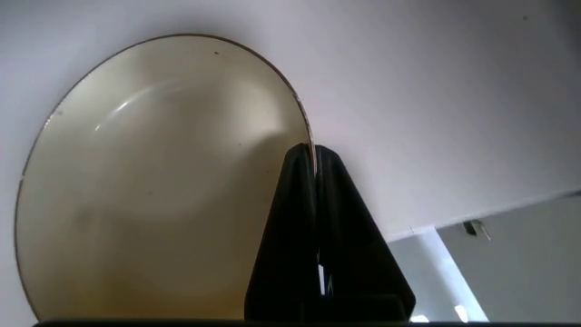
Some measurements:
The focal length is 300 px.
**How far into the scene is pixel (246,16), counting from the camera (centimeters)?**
20.9cm

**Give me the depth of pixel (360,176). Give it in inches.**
7.0in

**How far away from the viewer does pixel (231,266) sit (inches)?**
6.6in

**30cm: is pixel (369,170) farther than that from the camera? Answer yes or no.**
no

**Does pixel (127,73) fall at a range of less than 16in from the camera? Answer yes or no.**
yes

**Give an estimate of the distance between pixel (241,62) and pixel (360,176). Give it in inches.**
3.7in

